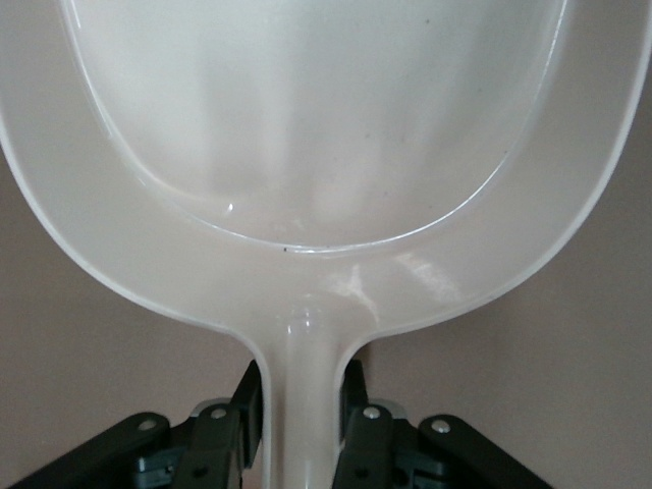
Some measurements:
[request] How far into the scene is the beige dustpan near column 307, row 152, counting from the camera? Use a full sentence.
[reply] In camera coordinates, the beige dustpan near column 307, row 152 has a depth of 18.8 cm.
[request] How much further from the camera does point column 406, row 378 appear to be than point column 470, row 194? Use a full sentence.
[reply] Subtracting the depth of point column 470, row 194 from that of point column 406, row 378 gives 2.8 cm.
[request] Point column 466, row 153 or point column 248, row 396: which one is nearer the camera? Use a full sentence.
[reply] Looking at point column 466, row 153 and point column 248, row 396, what sits nearer the lens is point column 248, row 396.
